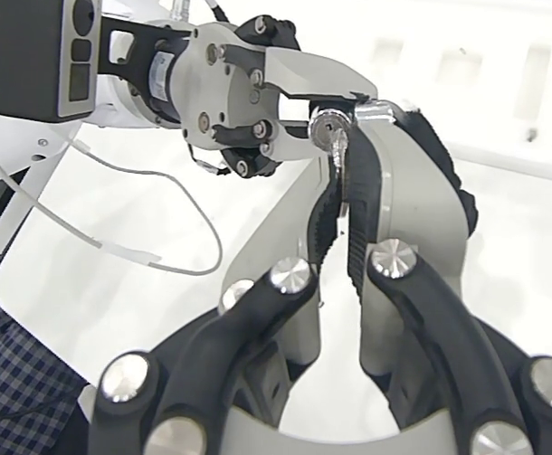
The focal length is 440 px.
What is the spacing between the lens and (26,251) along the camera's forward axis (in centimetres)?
70.9

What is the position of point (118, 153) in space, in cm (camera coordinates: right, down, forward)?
(-23.7, -11.3, 68.2)

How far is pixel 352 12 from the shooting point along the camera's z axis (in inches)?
20.51

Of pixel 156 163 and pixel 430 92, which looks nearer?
pixel 430 92

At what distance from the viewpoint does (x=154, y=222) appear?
62.2 centimetres

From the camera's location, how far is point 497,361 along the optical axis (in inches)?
2.65

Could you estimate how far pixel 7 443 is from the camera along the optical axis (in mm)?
734

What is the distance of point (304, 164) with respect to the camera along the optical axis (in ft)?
1.787

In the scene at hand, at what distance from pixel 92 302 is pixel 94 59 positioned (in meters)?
0.474

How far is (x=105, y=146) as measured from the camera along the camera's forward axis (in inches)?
27.40

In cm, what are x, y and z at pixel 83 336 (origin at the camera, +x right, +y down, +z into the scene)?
(-24.4, 13.6, 62.4)

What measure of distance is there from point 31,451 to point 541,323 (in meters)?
0.750

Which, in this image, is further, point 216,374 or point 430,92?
point 430,92

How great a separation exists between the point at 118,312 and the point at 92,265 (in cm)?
8.3

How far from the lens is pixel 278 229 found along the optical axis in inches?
4.15

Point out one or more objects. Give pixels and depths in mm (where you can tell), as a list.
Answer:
- white foam tray (483, 73): 439 mm
- keyhole (330, 131)

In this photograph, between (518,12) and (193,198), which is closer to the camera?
(518,12)

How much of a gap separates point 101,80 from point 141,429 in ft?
0.937
